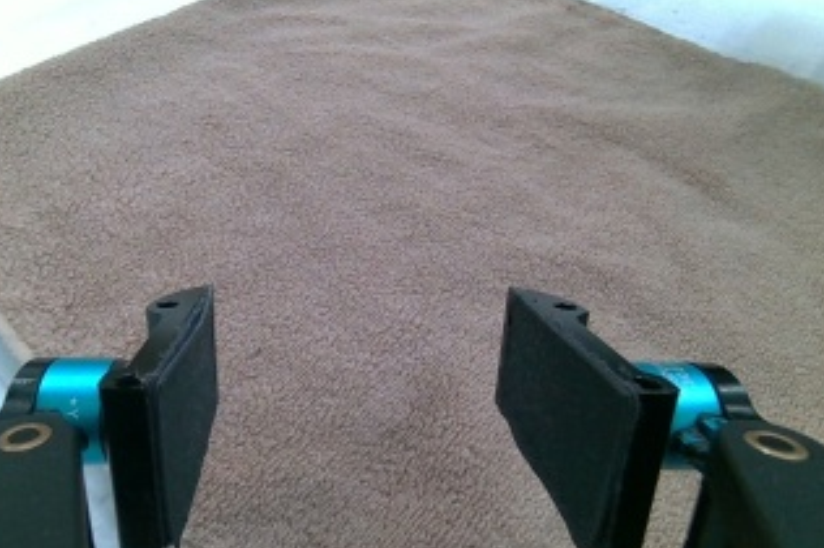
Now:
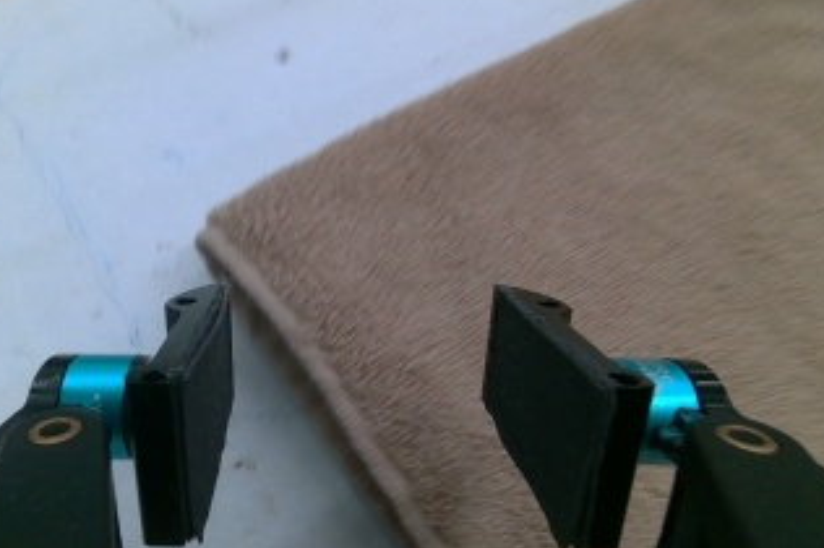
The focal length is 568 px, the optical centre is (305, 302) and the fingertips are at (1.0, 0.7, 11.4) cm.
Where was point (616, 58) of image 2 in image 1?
[148, 40]
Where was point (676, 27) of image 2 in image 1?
[197, 21]
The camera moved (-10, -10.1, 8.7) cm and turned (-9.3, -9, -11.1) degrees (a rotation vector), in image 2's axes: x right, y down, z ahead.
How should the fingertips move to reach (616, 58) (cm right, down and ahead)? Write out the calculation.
Same point in image 1: (148, 40)
Lens distortion: small
With the camera's turn undone = (148, 40) rotated by (9.3, 9, 11.1) degrees = (296, -93)
Parallax in x = 296 - 616 = -320 px
Pixels from centre = 296 - 305 = -9 px
Depth = (focal length × move right - pixels from centre × move ahead) / parallax = (568 × (-10) - (-9) × 8.7) / (-320) = (-5680 - (-78.3)) / (-320) = -5601.7 / (-320) = 17.5 cm
Right of the camera = (x - centre x) × depth / focal length = (616 - 305) × 17.5 / 568 = 9.6 cm
Down from the camera = (y - centre y) × depth / focal length = (58 - 302) × 17.5 / 568 = -7.5 cm
From the fingertips = (right, down, depth) - fingertips = (9.6, -7.5, 17.5) - (1.0, 0.7, 11.4) = (8.6, -8.2, 6.1) cm
Is that point where the fingertips would close? no
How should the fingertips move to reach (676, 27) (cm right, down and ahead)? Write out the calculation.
Same point in image 1: (197, 21)
Lens distortion: small
With the camera's turn undone = (197, 21) rotated by (9.3, 9, 11.1) degrees = (351, -109)
Parallax in x = 351 - 676 = -325 px
Pixels from centre = 351 - 305 = 46 px
Depth = (focal length × move right - pixels from centre × move ahead) / parallax = (568 × (-10) - 46 × 8.7) / (-325) = (-5680 - 400.2) / (-325) = -6080.2 / (-325) = 18.7 cm
Right of the camera ≈ 12.4 cm
Down from the camera ≈ -9.2 cm
From the fingertips = (right, down, depth) - fingertips = (12.4, -9.2, 18.7) - (1.0, 0.7, 11.4) = (11.4, -9.9, 7.3) cm
Is that point where the fingertips would close? no
